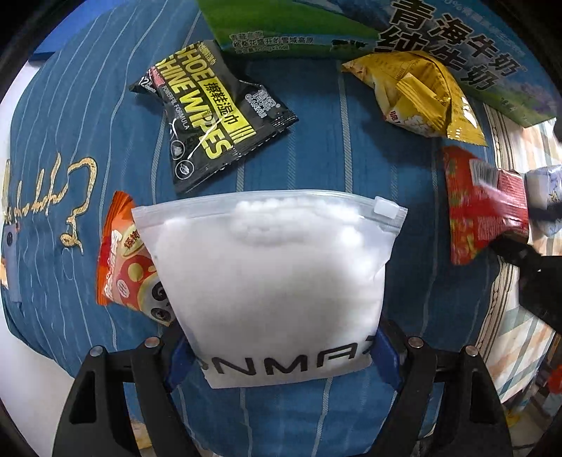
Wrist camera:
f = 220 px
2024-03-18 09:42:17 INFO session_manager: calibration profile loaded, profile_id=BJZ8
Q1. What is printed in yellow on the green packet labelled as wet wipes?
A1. The wet wipes packet is black, not green.

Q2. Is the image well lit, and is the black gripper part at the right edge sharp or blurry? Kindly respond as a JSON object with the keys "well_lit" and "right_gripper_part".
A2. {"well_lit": true, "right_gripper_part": "blurry"}

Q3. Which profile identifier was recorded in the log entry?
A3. BJZ8

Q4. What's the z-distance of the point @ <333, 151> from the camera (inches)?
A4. 5.8 inches

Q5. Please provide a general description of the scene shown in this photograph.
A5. A translucent white zip-top pouch marked with dark letters is positioned between black gripper parts above a dark blue striped fabric. Several small wrapped items in black, gold, red and orange packaging lie around it. Part of a colorful box with Chinese characters is visible along the top edge.

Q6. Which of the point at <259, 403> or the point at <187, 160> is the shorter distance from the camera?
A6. the point at <187, 160>

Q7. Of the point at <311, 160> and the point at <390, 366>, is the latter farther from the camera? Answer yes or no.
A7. no

